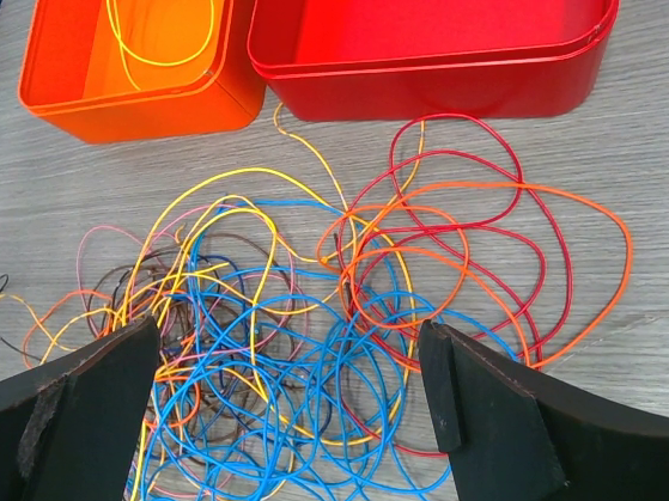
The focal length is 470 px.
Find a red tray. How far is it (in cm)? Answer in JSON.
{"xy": [488, 53], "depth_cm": 21.3}
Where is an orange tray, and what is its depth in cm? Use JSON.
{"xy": [75, 87], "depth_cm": 39.8}
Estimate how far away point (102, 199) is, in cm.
38.0
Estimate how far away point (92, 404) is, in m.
0.104
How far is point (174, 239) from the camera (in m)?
0.341
